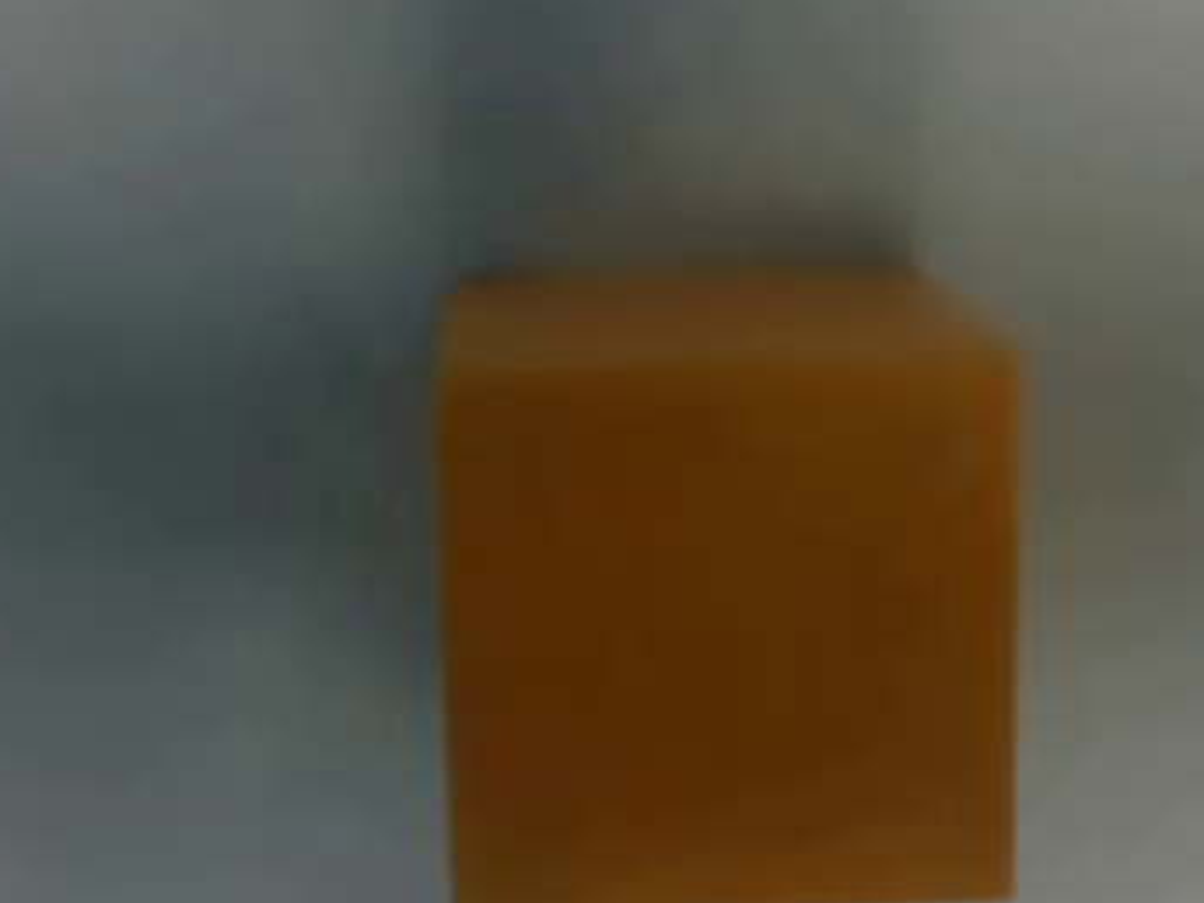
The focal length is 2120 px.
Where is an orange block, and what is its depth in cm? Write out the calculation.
Location: (733, 488)
Edge pixels: (447, 603), (1014, 587)
Size in the image = √((1014 - 447)² + (603 - 587)²) = 567 px
Physical size ≈ 4.2 cm
Depth = focal length · physical size / size in the image = 2120 · 4.2 / 567 = 15.7 cm
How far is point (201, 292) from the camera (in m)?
0.190
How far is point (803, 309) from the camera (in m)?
0.177
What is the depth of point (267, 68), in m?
0.185
